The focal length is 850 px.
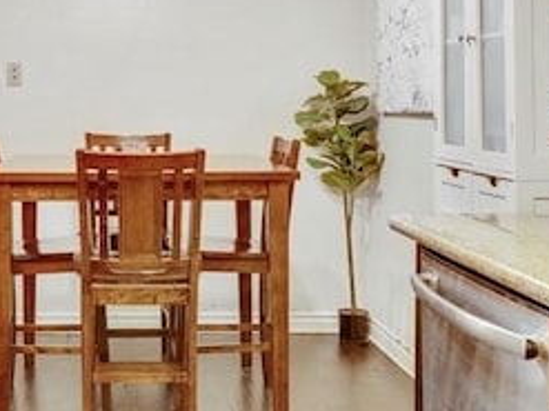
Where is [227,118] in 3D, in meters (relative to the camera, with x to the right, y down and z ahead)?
(-0.24, -0.44, 4.30)

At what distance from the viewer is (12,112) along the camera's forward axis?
4.09 metres

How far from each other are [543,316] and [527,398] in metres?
0.14

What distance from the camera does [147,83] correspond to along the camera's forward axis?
13.8ft

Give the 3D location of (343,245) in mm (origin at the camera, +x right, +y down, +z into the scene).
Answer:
(329, 191, 4467)

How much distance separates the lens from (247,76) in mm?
4297

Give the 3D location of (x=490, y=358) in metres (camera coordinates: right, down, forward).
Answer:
(0.34, 0.24, 1.50)

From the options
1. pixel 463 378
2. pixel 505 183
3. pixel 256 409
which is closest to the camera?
pixel 463 378

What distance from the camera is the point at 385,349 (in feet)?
13.4

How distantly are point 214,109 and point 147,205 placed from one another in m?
1.70

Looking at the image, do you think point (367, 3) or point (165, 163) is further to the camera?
point (367, 3)

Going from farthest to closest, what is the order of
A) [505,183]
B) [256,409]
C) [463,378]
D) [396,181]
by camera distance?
[396,181] → [256,409] → [505,183] → [463,378]

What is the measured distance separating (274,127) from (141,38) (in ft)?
2.65

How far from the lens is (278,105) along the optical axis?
4.34m

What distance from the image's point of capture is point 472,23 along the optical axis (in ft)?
8.35

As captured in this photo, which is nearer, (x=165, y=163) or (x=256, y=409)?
(x=165, y=163)

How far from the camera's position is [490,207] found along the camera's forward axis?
2.45 m

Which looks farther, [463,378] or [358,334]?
[358,334]

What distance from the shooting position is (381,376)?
378cm

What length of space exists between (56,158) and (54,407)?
101 cm

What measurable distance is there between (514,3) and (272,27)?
215 centimetres

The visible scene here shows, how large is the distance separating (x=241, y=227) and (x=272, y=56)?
1.19 m

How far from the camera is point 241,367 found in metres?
3.76
